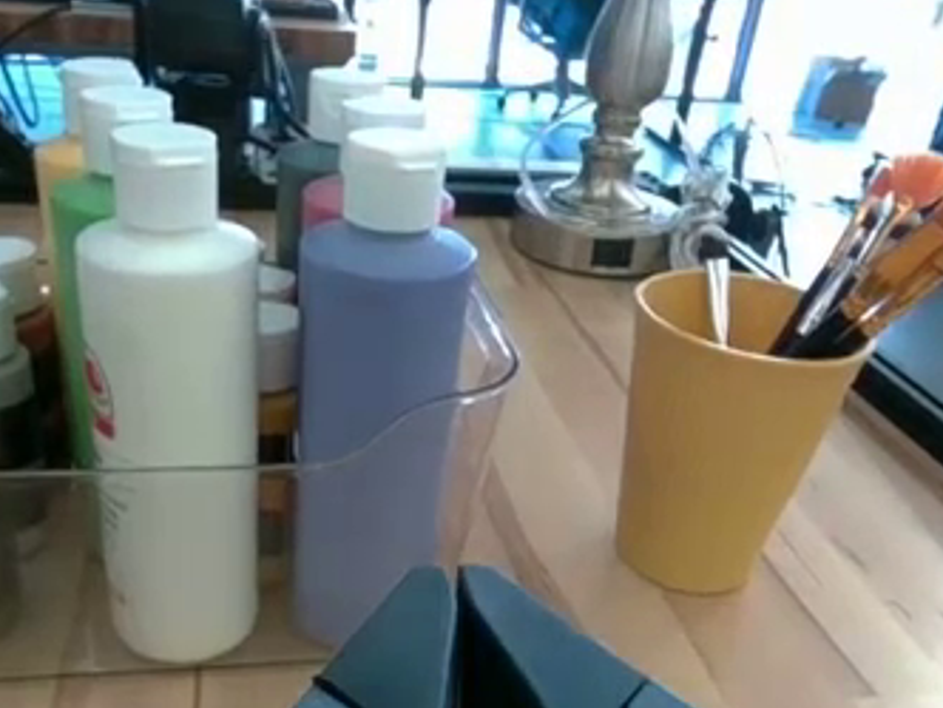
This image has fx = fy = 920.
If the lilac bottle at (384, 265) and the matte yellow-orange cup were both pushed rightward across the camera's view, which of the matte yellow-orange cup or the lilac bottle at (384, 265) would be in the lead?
the matte yellow-orange cup
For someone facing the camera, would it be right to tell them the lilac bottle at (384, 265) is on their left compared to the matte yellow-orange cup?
no
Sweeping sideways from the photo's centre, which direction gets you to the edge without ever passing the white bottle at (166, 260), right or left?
right
